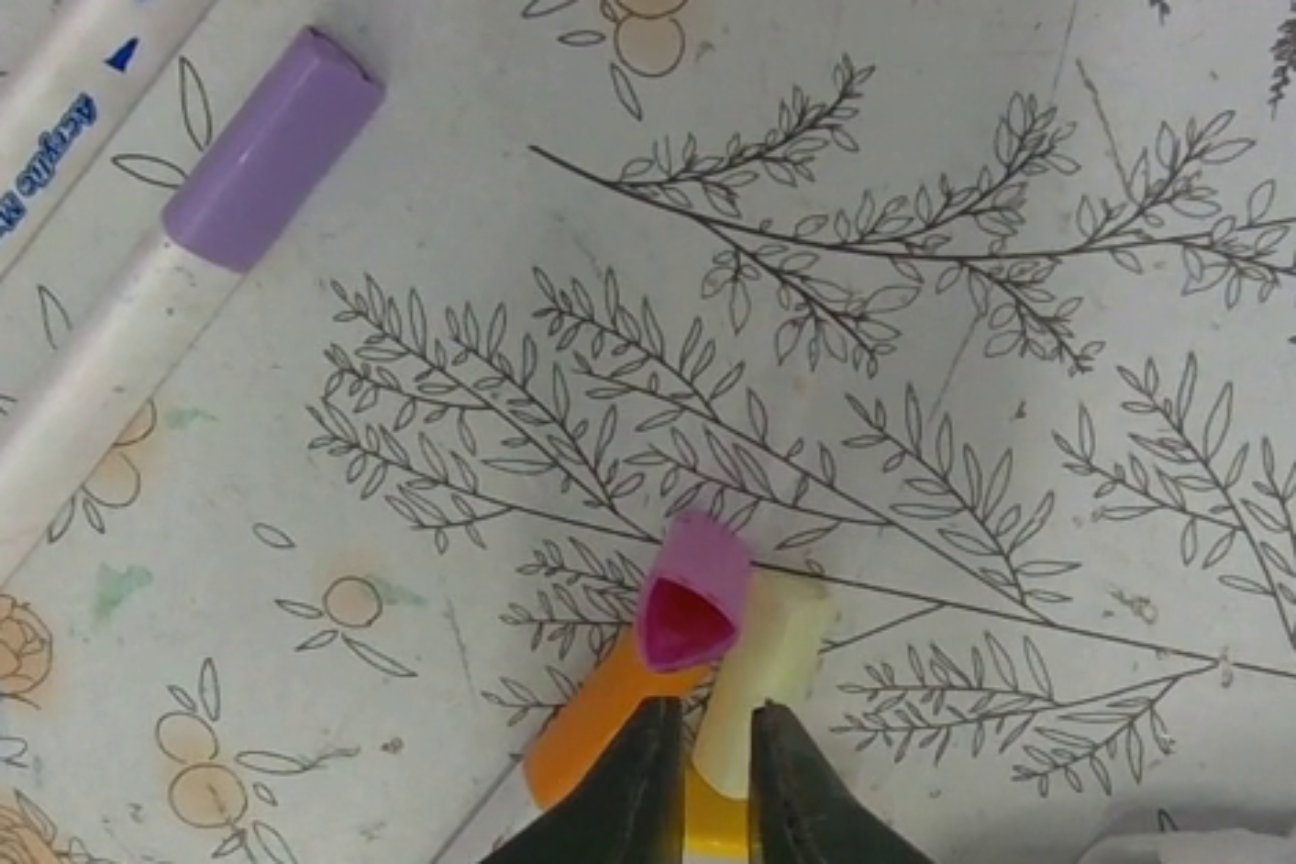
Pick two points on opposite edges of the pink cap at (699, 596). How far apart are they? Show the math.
Real size ≈ 1.2 cm
Opposite edges: (646, 585), (743, 605)
Size in the image = √((743 − 646)² + (605 − 585)²) = 99 px
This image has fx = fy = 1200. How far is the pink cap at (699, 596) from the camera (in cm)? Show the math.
Distance = focal length × real size / size in the image = 1200 × 1.2 / 99 = 14.5 cm
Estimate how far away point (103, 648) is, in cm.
17.9
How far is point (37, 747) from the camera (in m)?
0.185
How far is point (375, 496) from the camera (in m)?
0.169
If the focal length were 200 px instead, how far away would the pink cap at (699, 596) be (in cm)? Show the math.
Distance = focal length × real size / size in the image = 200 × 1.2 / 99 = 2.4 cm
